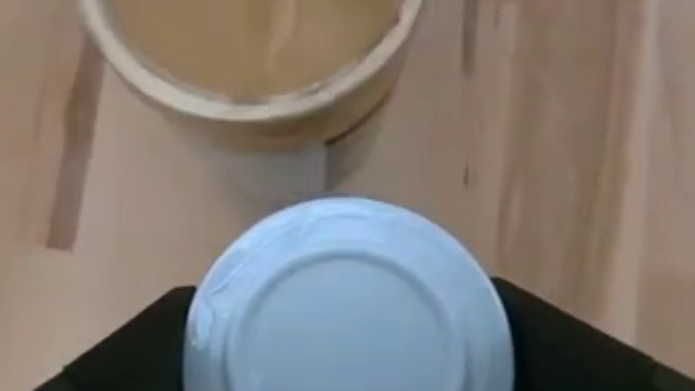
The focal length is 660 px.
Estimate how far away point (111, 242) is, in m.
0.214
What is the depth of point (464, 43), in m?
0.213
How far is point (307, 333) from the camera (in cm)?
8.7
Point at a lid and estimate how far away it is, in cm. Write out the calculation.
Location: (347, 341)
Opposite edges: (186, 366), (510, 366)
Span in pixels = 510 - 186 = 324 px
Real span ~ 4.4 cm
Distance = focal length * real span / span in pixels = 660 * 4.4 / 324 = 9.0 cm
